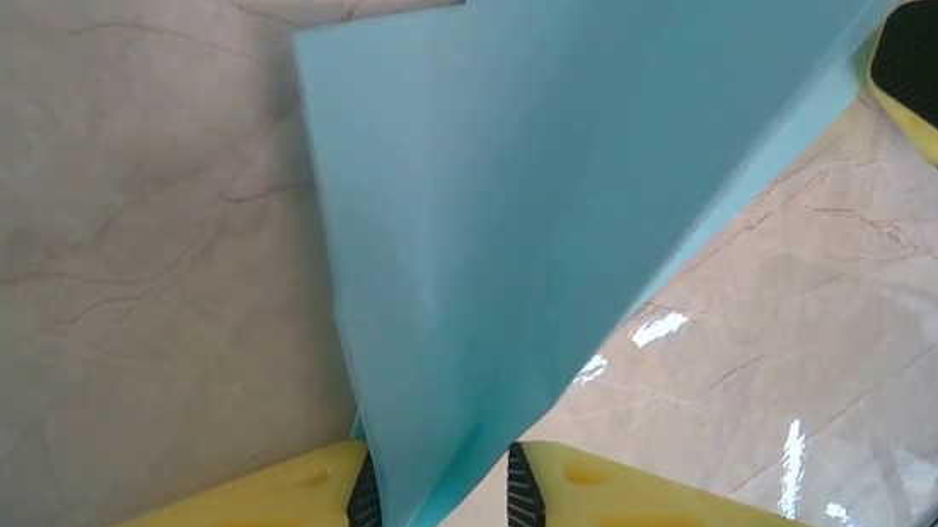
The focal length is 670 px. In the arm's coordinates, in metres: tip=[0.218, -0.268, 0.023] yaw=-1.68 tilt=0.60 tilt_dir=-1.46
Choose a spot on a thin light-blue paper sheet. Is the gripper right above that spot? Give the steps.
Thin light-blue paper sheet: pixel (531, 145)
Spot straight below the gripper: (427, 454)
Error right in the image ≈ 0.017 m
Error up in the image ≈ 0.043 m
Image right, in the arm's axes = (cos(yaw), sin(yaw)) = (cos(-1.68), sin(-1.68)) = (-0.109, -0.994)
Image up, in the arm's axes = (-sin(yaw), cos(yaw)) = (0.994, -0.109)
Move = error right × image right + error up × image up = 0.017 × (-0.109, -0.994) + 0.043 × (0.994, -0.109) = (0.041, -0.022) m
New position = tip + move = (0.218, -0.268) + (0.041, -0.022) = (0.259, -0.290) m
Distance to move = √(0.041² + (-0.022)²) = 0.047 m
Lined up (within 0.02 m)? 0.047 ≥ 0.02, so no
